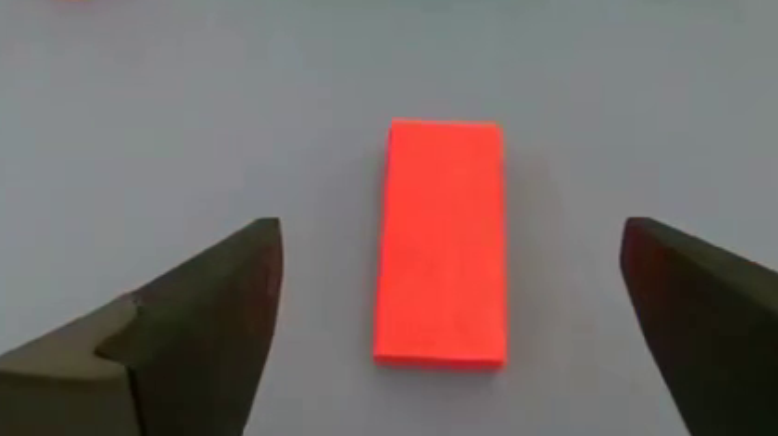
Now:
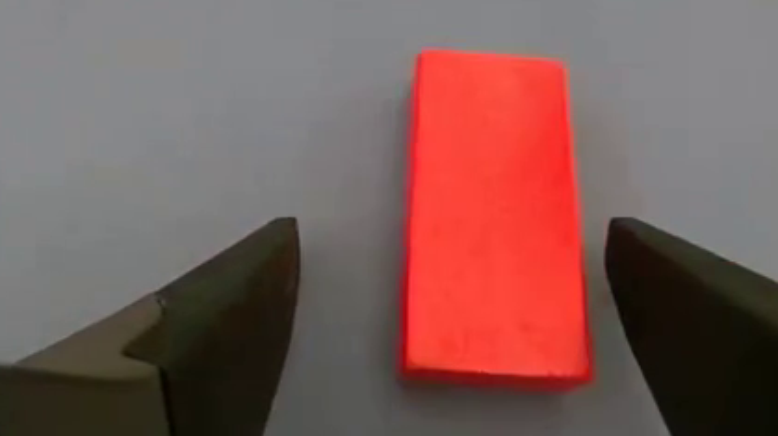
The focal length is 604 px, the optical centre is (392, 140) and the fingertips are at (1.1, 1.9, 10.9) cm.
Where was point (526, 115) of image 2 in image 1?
[470, 167]
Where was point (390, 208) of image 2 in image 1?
[372, 241]
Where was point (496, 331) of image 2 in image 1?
[443, 327]
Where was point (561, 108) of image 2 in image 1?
[497, 160]
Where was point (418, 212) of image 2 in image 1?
[387, 242]
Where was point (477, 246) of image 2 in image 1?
[431, 265]
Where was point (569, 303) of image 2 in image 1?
[495, 306]
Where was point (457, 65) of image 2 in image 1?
[418, 132]
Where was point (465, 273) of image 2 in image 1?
[421, 285]
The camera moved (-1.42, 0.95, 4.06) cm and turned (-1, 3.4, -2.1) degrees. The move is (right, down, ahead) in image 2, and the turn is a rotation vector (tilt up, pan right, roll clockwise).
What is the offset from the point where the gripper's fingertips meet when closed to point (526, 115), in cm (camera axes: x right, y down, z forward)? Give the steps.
Match in image 1: (470, 167)
Lens distortion: small
Without the rotation = (470, 167) rotated by (1, -3.4, 2.1) degrees = (433, 158)
Shift in x = 433 - 526 = -93 px
Pixels from centre = 433 - 392 = 41 px
Depth = (focal length × move right - pixels from centre × move ahead) / shift = (604 × (-1.42) - 41 × 4.06) / (-93) = (-857.68 - 166.46) / (-93) = -1024.14 / (-93) = 11.0 cm
Right of the camera = (x - centre x) × depth / focal length = (526 - 392) × 11.0 / 604 = 2.4 cm
Down from the camera = (y - centre y) × depth / focal length = (115 - 140) × 11.0 / 604 = -0.5 cm
Offset = (right, down, depth) - fingertips = (2.4, -0.5, 11.0) - (1.1, 1.9, 10.9) = (1.3, -2.4, 0.1) cm
Is that point where the fingertips would close? no
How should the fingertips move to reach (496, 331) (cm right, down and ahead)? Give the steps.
Match in image 1: (443, 327)
Lens distortion: small
Without the rotation = (443, 327) rotated by (1, -3.4, 2.1) degrees = (400, 316)
Shift in x = 400 - 496 = -96 px
Pixels from centre = 400 - 392 = 8 px
Depth = (focal length × move right - pixels from centre × move ahead) / shift = (604 × (-1.42) - 8 × 4.06) / (-96) = (-857.68 - 32.48) / (-96) = -890.16 / (-96) = 9.3 cm
Right of the camera = (x - centre x) × depth / focal length = (496 - 392) × 9.3 / 604 = 1.6 cm
Down from the camera = (y - centre y) × depth / focal length = (331 - 140) × 9.3 / 604 = 2.9 cm
Offset = (right, down, depth) - fingertips = (1.6, 2.9, 9.3) - (1.1, 1.9, 10.9) = (0.5, 1.0, -1.6) cm
Is that point where the fingertips would close? yes
